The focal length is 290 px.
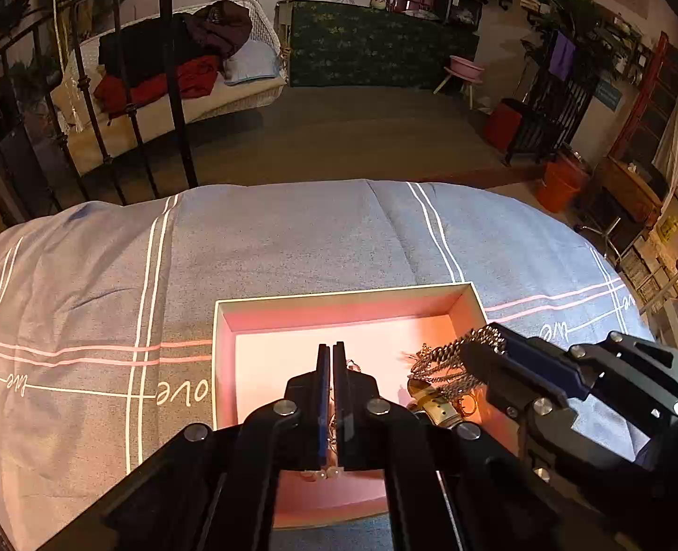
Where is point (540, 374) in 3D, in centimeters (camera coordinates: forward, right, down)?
(9.2, 8.2, 4.0)

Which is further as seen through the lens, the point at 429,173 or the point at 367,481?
the point at 429,173

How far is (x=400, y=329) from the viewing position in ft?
0.795

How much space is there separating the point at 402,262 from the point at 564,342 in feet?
0.701

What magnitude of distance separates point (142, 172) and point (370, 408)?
4.766ft

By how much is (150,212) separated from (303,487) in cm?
33.5

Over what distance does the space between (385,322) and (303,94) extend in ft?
6.864

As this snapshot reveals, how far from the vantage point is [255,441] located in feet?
0.207

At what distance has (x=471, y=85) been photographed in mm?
2024

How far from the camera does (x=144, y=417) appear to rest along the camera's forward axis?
0.175 meters

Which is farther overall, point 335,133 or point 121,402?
point 335,133

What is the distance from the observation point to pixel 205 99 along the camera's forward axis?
0.936 meters

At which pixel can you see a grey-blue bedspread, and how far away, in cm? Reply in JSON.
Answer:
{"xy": [285, 242], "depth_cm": 28.4}

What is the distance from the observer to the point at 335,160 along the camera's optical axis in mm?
1302

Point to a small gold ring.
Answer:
(468,402)

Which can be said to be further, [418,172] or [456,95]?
[456,95]

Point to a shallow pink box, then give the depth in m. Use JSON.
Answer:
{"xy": [341, 310], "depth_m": 0.219}

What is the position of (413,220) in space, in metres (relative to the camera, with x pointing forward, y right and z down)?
(0.322, 0.086, -0.064)

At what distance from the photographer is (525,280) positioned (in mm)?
285

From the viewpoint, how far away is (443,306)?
24.2cm
